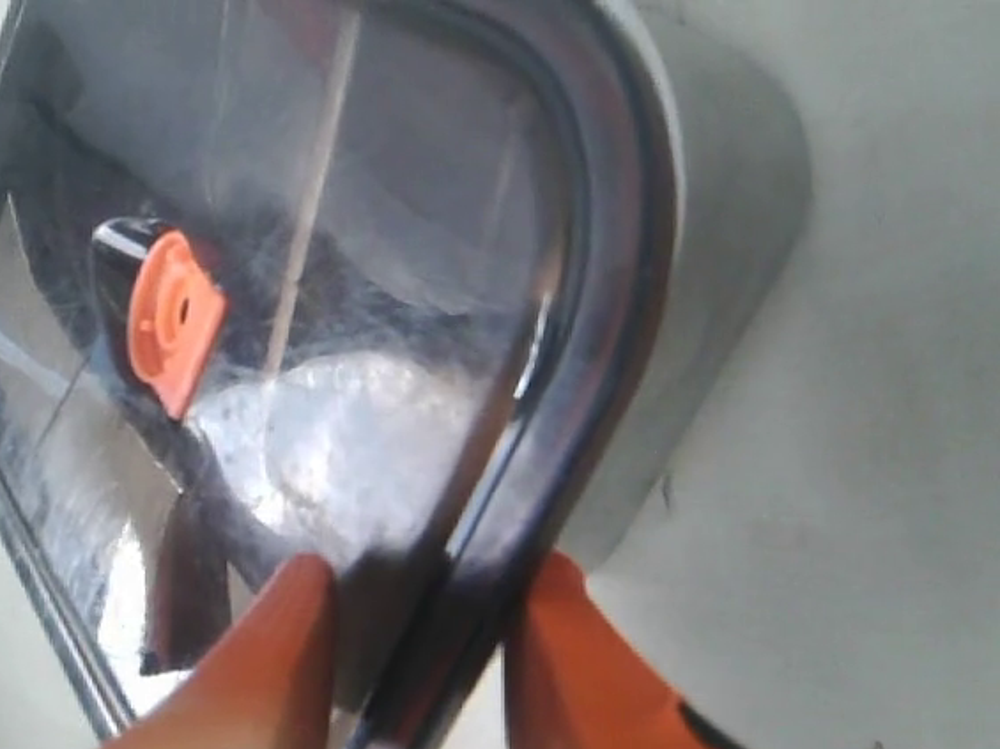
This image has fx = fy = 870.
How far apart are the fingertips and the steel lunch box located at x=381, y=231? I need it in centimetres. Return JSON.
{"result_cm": 5.7}
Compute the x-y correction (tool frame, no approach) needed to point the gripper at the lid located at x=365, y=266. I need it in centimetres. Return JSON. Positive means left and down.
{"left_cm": 0.9, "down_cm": -4.2}
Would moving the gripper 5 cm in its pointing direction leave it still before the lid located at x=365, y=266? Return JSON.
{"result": false}
